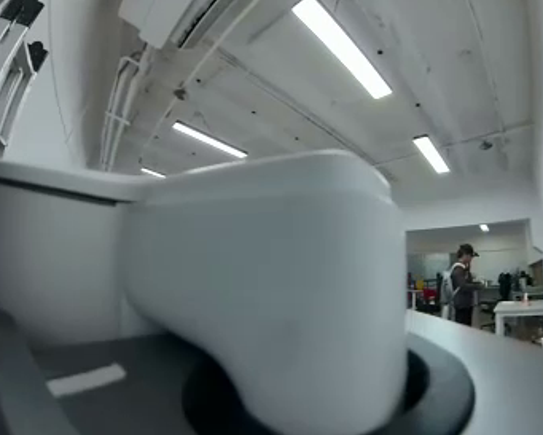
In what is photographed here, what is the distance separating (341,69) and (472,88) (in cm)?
152.6

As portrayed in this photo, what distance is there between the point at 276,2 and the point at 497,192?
4.394m

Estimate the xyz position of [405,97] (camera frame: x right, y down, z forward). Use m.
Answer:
(1.580, -1.462, 2.394)

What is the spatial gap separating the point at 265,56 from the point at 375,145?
91.72 inches

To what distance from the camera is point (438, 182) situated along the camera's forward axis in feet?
12.969

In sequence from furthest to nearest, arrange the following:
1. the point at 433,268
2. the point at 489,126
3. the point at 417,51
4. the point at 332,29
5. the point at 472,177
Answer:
1. the point at 433,268
2. the point at 472,177
3. the point at 489,126
4. the point at 417,51
5. the point at 332,29

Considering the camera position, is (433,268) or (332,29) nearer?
(332,29)

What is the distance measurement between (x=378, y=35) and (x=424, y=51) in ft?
1.581

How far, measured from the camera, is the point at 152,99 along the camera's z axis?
13.048 ft

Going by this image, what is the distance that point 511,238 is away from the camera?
165.74 inches

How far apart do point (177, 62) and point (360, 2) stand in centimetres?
253.3

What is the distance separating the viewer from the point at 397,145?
3517mm

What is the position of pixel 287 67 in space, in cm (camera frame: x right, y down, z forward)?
(11.0, -171.7, 248.8)

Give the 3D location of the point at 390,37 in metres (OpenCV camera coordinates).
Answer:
(0.987, -1.617, 1.607)

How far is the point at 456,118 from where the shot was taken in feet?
7.643

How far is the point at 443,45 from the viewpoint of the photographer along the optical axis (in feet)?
4.837

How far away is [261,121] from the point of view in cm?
397.6

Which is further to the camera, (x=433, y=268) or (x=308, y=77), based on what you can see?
(x=433, y=268)

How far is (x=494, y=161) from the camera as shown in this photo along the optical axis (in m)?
2.841

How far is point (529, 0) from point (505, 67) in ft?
2.524

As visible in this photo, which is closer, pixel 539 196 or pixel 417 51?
pixel 417 51

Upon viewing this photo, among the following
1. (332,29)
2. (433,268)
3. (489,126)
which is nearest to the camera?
(332,29)

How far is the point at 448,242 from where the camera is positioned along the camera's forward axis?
207.57 inches
